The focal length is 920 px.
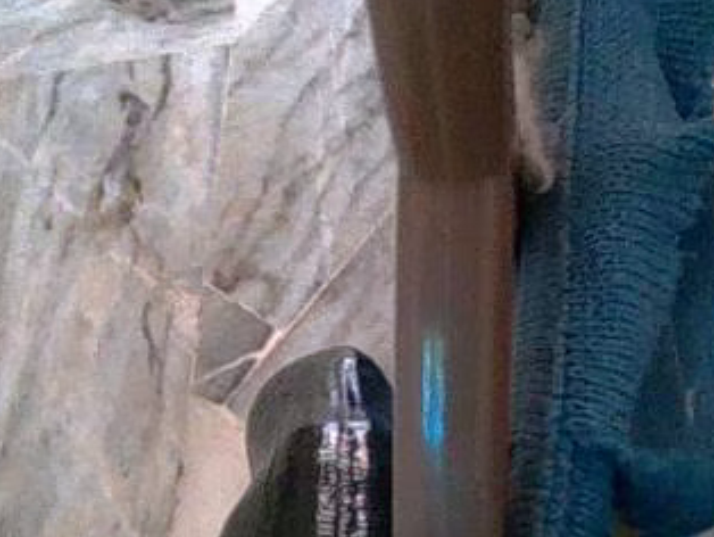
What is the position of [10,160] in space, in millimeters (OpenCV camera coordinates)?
(-409, -126, 1074)

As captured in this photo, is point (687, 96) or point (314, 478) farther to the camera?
point (687, 96)

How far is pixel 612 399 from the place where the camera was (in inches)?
2.51

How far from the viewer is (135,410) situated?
2.895 ft

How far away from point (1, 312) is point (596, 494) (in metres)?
0.991

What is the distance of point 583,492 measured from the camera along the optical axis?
60 mm

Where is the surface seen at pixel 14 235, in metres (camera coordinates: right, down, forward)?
(-0.384, -0.036, 1.017)

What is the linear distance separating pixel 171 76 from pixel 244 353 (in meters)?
0.383

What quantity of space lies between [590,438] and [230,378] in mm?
837

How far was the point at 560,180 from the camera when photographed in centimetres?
7.0

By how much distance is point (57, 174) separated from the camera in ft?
3.443

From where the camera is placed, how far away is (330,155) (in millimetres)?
991

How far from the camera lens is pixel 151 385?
0.892m

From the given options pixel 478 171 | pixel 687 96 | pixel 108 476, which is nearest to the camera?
pixel 478 171

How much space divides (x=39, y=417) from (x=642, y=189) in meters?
0.906

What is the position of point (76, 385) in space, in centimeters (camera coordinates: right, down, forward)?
(-28.4, 11.9, 90.7)

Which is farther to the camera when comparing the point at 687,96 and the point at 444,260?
the point at 687,96

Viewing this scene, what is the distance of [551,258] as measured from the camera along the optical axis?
2.65 inches

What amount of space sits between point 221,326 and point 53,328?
0.186 m

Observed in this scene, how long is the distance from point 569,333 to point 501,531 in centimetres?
1.5

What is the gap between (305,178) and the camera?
983mm

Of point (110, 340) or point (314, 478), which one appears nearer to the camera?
point (314, 478)

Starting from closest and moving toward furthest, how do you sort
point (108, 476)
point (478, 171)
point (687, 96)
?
1. point (478, 171)
2. point (687, 96)
3. point (108, 476)
